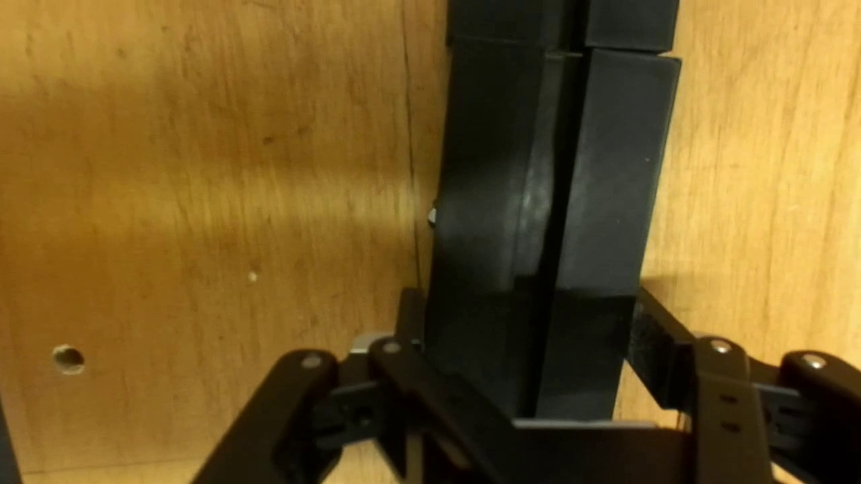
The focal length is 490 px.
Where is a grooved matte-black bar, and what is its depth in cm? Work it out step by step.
Pixel: (632, 79)
Opposite edges: (564, 231), (645, 243)
Size in pixels = sqrt((645 - 564)^2 + (243 - 231)^2) = 82 px
Real size ≈ 2.6 cm
Distance = focal length * real size / size in pixels = 490 * 2.6 / 82 = 15.5 cm
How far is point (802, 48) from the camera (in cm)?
15.6
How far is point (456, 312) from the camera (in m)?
0.158
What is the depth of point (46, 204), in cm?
15.3
